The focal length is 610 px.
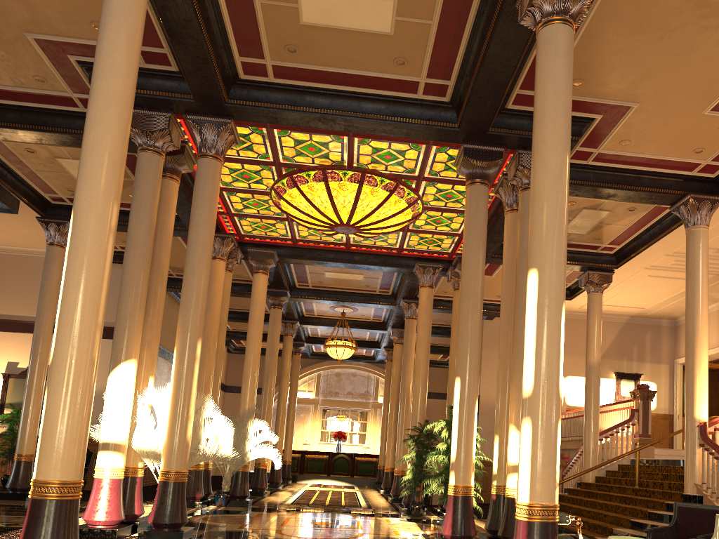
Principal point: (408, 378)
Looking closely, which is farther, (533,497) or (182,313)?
(182,313)

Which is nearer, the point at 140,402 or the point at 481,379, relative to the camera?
the point at 140,402

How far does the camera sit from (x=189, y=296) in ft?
27.6

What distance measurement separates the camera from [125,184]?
1182 cm

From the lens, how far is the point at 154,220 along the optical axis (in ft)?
28.3

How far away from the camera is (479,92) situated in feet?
25.4

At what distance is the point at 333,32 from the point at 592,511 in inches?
345

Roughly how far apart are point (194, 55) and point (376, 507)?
1096 cm

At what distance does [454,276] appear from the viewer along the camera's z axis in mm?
14585

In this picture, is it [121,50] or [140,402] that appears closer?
[121,50]

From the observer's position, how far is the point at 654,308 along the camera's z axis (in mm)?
19065

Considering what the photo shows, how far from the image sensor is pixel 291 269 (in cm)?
1664

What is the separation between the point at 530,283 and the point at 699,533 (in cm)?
357

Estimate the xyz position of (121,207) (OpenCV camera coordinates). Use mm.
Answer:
(-6129, -3626, 12952)

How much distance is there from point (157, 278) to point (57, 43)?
3187mm

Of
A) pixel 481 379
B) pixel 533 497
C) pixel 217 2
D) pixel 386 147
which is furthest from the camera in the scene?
pixel 481 379

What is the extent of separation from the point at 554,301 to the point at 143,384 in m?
6.40

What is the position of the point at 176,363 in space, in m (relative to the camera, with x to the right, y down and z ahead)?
(-3.15, -0.19, 8.31)

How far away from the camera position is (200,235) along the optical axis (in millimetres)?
8537

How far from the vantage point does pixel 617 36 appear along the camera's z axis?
23.2 ft

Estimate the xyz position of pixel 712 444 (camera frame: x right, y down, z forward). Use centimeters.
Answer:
(472, 103, 944)

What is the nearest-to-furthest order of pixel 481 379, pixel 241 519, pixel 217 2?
1. pixel 217 2
2. pixel 241 519
3. pixel 481 379

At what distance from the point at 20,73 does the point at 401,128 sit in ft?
17.3
